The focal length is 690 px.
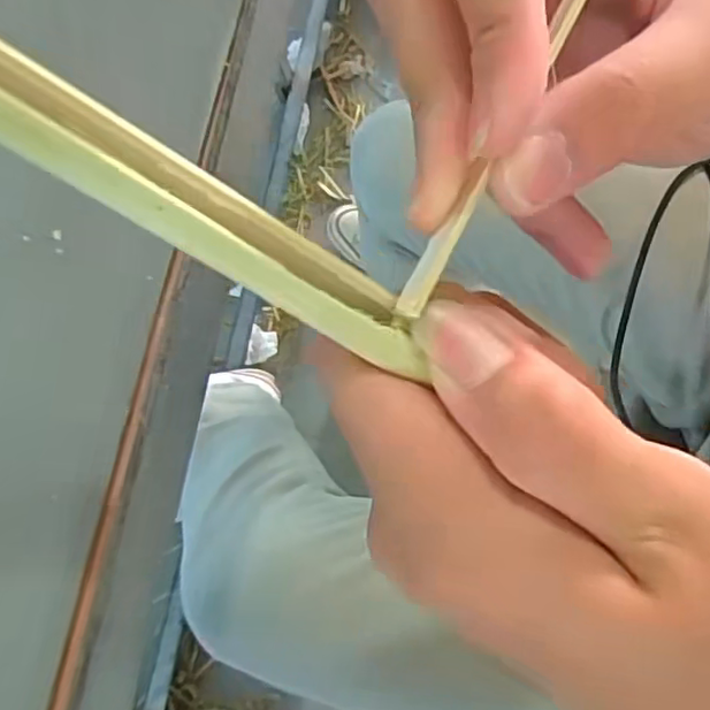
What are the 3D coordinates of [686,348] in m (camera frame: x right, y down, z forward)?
(0.216, -0.005, 0.414)

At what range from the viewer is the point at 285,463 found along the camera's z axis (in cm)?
62.7

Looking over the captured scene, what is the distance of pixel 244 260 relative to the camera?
11.9 cm

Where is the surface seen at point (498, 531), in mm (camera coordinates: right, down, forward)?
(25, 29, 117)

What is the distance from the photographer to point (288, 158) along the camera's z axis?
108.4cm

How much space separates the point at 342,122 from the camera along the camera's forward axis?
3.615 feet

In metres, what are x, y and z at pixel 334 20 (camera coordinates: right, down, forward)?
(-0.027, -0.572, 1.136)

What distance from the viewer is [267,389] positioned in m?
0.923

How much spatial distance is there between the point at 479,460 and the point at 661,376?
379mm

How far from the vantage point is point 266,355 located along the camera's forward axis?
1012mm

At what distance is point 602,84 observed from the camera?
121 millimetres

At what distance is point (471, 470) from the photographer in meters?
0.121

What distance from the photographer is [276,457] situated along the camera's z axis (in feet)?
2.093
